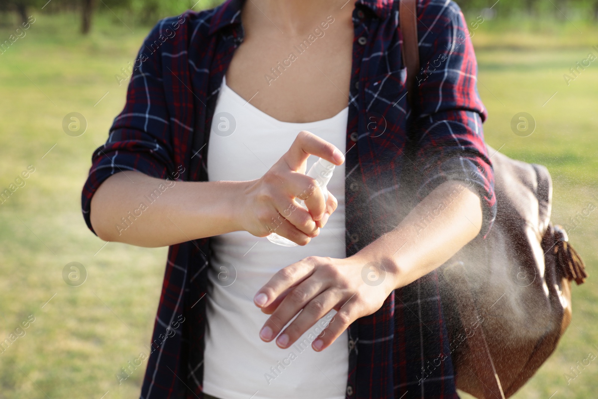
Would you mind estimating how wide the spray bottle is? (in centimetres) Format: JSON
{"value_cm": 4.1}

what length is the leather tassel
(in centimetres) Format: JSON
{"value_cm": 8.1}

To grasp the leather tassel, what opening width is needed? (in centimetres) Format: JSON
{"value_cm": 3.2}

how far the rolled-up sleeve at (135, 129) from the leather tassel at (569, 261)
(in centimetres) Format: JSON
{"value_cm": 65.9}

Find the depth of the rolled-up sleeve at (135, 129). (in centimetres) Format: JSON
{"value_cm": 105.5}

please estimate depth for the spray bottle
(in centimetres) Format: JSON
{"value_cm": 89.7}

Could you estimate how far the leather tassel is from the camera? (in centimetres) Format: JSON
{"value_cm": 106.7}

